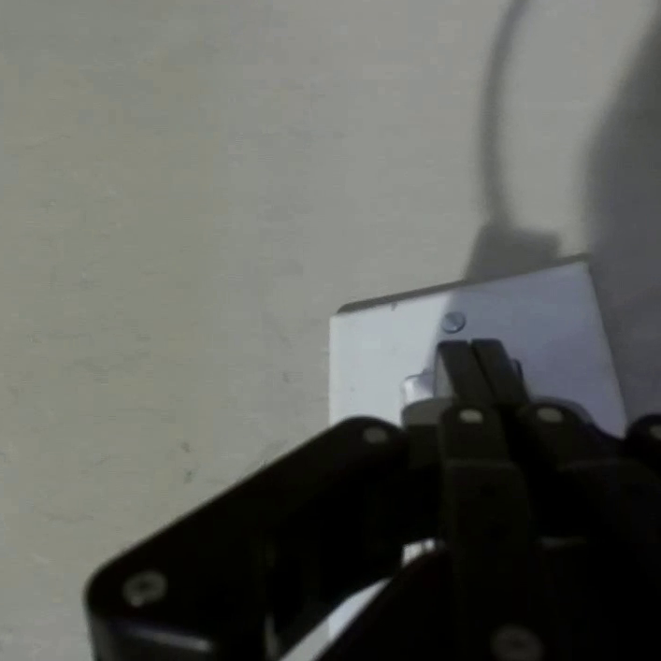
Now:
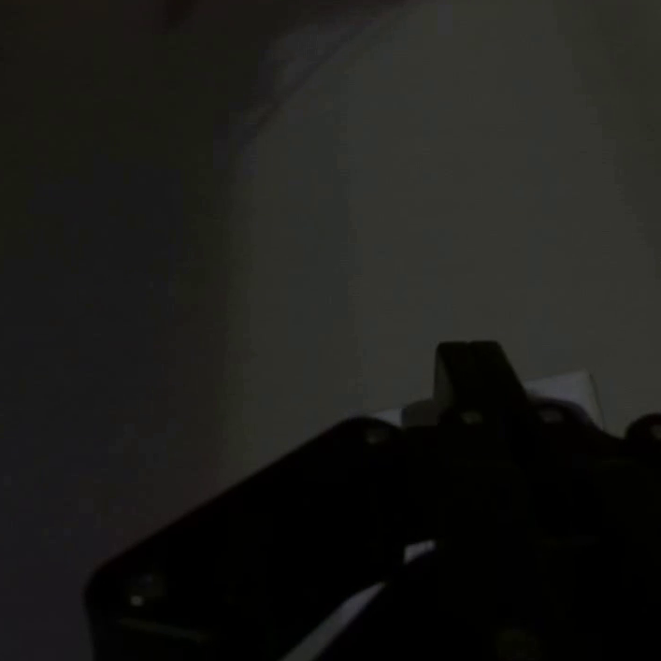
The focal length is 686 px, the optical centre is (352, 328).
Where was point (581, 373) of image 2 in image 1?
[580, 267]
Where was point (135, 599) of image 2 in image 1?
on the gripper
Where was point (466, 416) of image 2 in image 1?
on the gripper
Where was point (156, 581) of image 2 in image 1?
on the gripper
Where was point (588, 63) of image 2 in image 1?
out of view
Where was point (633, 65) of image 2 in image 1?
out of view
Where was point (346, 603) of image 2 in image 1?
on the gripper
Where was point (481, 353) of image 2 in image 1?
on the gripper
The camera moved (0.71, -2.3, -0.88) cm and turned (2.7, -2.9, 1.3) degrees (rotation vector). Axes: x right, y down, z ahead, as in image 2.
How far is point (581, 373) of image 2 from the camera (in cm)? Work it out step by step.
Match in image 1: (580, 267)
Lens distortion: small
With the camera's turn undone = (580, 267) rotated by (-2.7, 2.9, -1.3) degrees = (617, 293)
Shift in y = 293 − 373 = -80 px
Pixels from centre = 293 − 328 = -35 px
Depth = (focal length × move down − pixels from centre × move ahead) ÷ shift = (686 × (-2.3) − (-35) × (-0.88)) ÷ (-80) = (-1577.8 − 30.8) ÷ (-80) = -1608.6 ÷ (-80) = 20.1 cm
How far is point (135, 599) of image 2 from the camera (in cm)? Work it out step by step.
Match in image 1: it moves with the camera, so can't triangulate
Depth ≈ 8.3 cm
